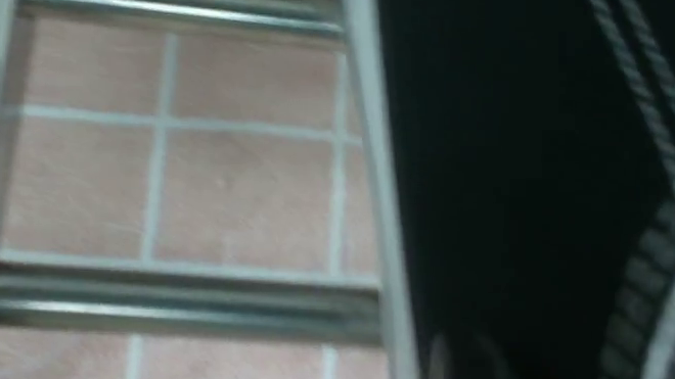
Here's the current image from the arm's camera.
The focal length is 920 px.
Distance of the spot at pixel x=206, y=6 from the lens? Measure in inches. Round it. Number only.
7

Has the spot at pixel x=100, y=54 got more than 5.8 inches of space between it and the camera? (Y/N)
Y

The spot at pixel x=172, y=78 is how far from the camera? Measure in inches. Round it. Number only.
10

how far away is the spot at pixel x=245, y=156 from the camera in this shot
Measure in inches. Round it. Number only.
10

